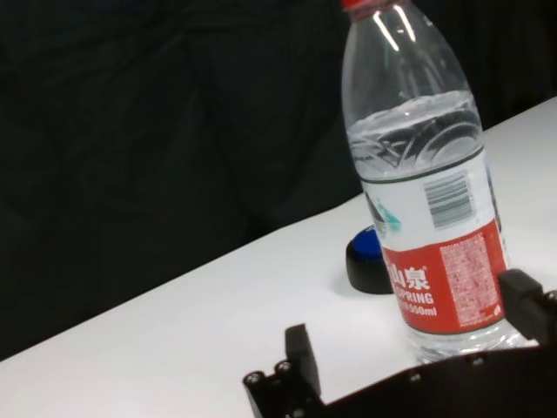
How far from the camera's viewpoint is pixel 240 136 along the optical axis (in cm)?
61.5

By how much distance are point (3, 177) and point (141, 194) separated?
5.16 inches

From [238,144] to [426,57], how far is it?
0.396 m

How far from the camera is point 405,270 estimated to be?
0.275 metres

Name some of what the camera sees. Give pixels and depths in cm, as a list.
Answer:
- bottle (426, 192): 25.1 cm

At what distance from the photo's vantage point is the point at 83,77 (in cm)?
51.0

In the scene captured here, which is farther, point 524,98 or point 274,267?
point 524,98

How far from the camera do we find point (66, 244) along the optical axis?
541mm

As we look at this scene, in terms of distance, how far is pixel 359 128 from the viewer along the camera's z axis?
0.846 ft

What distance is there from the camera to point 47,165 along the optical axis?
0.510m

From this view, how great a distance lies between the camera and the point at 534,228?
0.435 metres

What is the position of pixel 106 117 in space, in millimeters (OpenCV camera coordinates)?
(-179, -102, 530)

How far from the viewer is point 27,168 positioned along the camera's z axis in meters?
0.502

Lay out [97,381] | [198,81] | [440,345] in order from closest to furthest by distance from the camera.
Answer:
[440,345], [97,381], [198,81]

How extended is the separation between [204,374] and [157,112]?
29.5 cm

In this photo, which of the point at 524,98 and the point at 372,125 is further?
the point at 524,98

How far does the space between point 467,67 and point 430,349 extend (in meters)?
0.574

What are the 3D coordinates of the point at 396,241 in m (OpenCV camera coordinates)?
(0.058, 0.012, 0.270)
